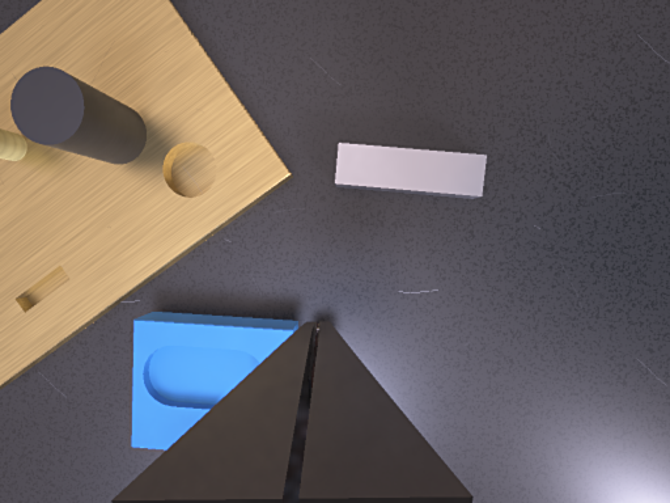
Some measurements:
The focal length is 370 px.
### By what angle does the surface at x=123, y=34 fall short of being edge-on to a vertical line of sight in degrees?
approx. 90 degrees

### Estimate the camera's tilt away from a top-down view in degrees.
approx. 5 degrees

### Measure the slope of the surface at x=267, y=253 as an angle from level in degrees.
approx. 0 degrees

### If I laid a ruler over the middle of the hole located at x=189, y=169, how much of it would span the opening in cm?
approx. 2.9 centimetres

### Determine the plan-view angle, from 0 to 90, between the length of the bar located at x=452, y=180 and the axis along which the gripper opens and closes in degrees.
approx. 7 degrees

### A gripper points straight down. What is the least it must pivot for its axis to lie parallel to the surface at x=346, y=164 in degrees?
approx. 90 degrees

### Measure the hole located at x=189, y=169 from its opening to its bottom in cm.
approx. 0.9 centimetres

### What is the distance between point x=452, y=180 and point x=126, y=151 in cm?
approx. 16.1 centimetres

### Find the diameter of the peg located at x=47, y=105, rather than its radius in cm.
approx. 3.1 centimetres

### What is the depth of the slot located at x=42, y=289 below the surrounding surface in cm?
approx. 0.7 centimetres

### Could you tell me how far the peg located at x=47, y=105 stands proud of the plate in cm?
approx. 4.4 centimetres

